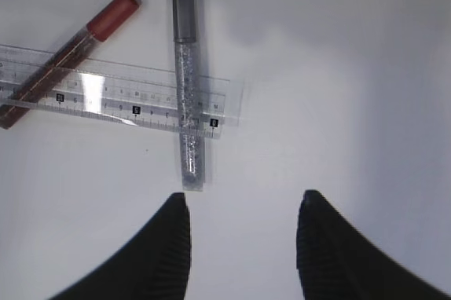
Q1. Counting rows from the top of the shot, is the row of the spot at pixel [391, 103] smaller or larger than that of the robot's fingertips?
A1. smaller

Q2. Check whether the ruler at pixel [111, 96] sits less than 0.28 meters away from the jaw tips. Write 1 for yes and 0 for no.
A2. 1

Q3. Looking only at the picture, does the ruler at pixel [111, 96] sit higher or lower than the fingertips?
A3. higher

